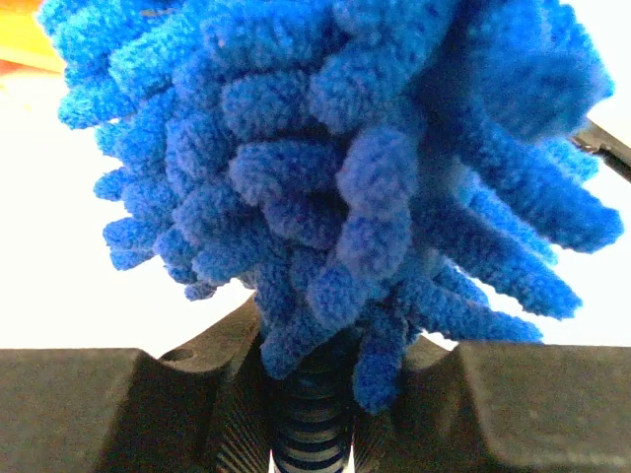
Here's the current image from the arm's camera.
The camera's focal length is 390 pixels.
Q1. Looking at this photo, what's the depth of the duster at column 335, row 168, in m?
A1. Approximately 0.057 meters.

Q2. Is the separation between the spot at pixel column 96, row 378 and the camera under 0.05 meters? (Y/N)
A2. Y

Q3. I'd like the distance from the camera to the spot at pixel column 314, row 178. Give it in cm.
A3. Roughly 5.8 centimeters.

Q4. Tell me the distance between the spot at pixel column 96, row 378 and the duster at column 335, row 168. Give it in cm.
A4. Around 4.0 centimeters.

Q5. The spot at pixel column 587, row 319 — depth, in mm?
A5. Maybe 226 millimeters.

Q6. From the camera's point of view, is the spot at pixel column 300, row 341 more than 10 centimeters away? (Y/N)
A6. N

